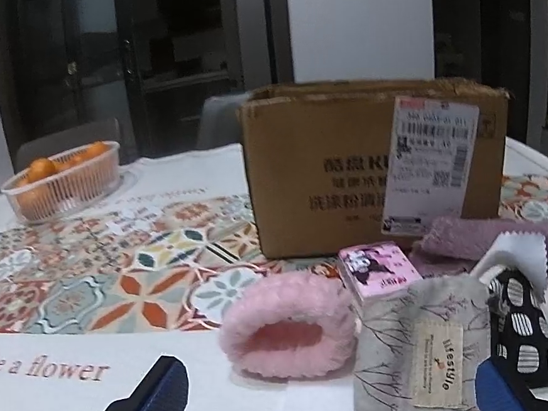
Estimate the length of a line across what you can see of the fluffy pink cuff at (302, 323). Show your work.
Real span ≈ 8.2 cm
Edges: (220, 328), (354, 321)
Apparent span = √((354 - 220)² + (328 - 321)²) = 134 px
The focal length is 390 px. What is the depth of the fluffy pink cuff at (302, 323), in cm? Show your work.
Distance = focal length · real span / apparent span = 390 · 8.2 / 134 = 23.9 cm
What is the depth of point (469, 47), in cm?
322.2
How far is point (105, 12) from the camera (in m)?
1.299
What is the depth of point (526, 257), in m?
0.231
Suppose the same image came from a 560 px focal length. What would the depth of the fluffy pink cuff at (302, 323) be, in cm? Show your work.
Distance = focal length · real span / apparent span = 560 · 8.2 / 134 = 34.3 cm
